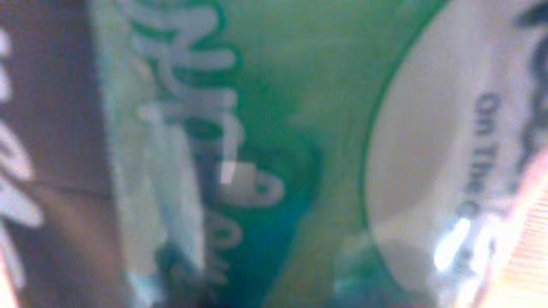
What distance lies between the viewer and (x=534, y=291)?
0.220m
